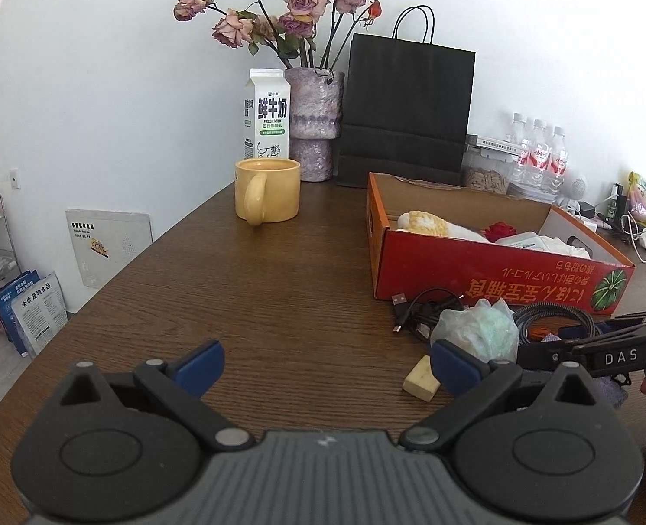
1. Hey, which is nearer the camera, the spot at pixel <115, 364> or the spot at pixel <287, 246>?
The spot at pixel <115, 364>
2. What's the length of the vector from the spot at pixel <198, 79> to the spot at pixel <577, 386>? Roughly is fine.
Roughly 89cm
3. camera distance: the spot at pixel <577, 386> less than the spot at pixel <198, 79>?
Yes
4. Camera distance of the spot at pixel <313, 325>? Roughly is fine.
Roughly 26cm
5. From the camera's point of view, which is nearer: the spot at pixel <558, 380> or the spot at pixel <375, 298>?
The spot at pixel <558, 380>
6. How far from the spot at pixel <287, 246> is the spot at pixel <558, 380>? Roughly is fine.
Roughly 34cm
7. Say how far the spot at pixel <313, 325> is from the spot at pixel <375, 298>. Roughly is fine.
Roughly 7cm
